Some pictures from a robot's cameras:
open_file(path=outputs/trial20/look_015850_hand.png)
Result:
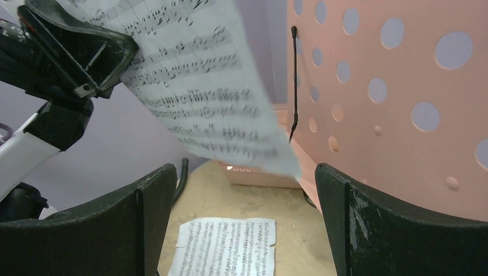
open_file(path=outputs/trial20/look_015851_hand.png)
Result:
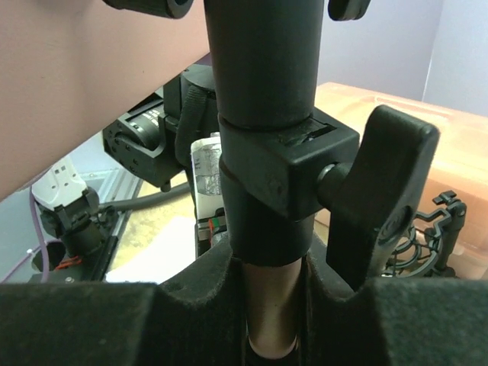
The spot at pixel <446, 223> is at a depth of 361 mm.
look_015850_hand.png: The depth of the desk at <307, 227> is 713 mm.
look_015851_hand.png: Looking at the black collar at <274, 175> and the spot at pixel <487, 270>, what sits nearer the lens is the black collar at <274, 175>.
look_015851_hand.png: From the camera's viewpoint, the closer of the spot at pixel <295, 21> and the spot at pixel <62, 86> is the spot at pixel <295, 21>.
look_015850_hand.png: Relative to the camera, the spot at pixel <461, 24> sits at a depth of 131 mm.
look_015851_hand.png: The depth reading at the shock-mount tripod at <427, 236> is 365 mm.
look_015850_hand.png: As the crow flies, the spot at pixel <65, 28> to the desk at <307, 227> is 687 mm.
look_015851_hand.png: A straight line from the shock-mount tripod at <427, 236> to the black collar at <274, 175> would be 364 mm long.
